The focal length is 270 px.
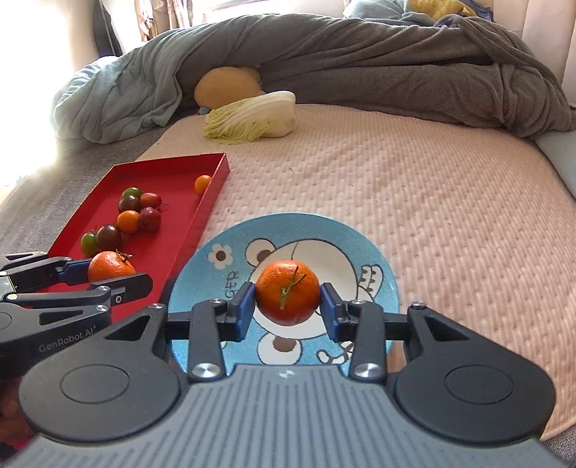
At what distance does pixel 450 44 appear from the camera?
42.6 cm

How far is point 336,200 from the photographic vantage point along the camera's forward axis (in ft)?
1.134

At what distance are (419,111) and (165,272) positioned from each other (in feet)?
1.799

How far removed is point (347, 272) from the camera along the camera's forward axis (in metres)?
0.262

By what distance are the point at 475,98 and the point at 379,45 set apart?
0.241 metres

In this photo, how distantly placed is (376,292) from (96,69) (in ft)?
3.160

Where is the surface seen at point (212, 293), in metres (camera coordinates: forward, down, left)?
(0.266, 0.060, 0.076)

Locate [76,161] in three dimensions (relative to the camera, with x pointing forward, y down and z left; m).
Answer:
(0.624, -0.214, 0.640)

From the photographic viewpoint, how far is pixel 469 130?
0.445 m

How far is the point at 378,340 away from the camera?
0.235 ft

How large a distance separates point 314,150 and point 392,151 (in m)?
0.128

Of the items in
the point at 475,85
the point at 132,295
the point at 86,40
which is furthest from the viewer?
the point at 86,40

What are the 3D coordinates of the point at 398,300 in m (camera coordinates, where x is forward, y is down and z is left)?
(0.206, 0.055, -0.090)

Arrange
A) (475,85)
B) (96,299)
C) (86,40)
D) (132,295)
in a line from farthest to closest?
(86,40) → (475,85) → (132,295) → (96,299)

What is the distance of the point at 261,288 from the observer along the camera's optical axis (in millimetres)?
134

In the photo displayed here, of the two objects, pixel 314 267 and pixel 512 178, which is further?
pixel 512 178

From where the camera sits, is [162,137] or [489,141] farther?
[162,137]

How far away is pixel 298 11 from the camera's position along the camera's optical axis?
66.56 inches

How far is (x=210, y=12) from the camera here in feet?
5.762

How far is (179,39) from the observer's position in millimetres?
547

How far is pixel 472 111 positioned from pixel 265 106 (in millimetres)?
424

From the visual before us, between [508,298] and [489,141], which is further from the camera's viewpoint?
[489,141]

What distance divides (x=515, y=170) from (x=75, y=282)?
1.972 ft
